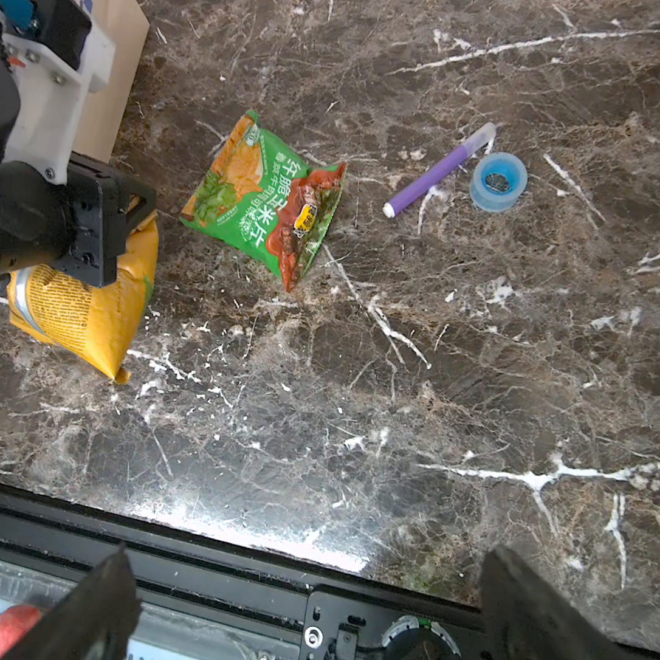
Query: Say how far the tool tip is from the yellow packet located at (88, 309). Roughly is fine. Tell me briefly.
Result: It's 10 in.
